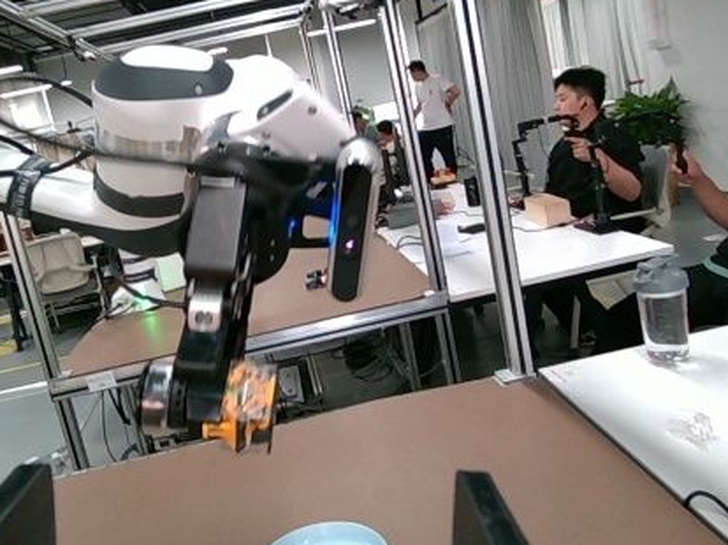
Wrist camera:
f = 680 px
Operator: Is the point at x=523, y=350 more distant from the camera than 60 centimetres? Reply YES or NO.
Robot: YES.
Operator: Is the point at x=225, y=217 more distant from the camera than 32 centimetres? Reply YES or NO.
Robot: YES.
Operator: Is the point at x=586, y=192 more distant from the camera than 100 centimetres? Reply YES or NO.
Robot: YES.
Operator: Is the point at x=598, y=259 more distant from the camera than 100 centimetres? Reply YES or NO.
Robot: YES.
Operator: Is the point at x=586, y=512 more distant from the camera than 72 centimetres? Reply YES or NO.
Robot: YES.
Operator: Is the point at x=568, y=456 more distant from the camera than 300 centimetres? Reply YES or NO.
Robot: NO.
